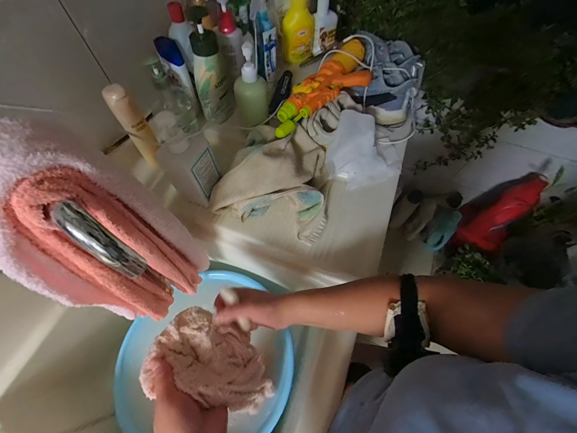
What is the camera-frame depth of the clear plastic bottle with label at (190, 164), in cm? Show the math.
Edges: (153, 117), (209, 200)
True size across the line of sight ~ 18.3 cm
Size in pixels = sqrt((209 - 153)**2 + (200 - 117)**2) = 100 px
Focal length ~ 260 px
Distance = focal length * true size / size in pixels = 260 * 18.3 / 100 = 47.6 cm
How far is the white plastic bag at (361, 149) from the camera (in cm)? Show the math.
Edges: (352, 110), (352, 189)
True size across the line of sight ~ 16.8 cm
Size in pixels = 189 - 110 = 79 px
Distance = focal length * true size / size in pixels = 260 * 16.8 / 79 = 55.3 cm
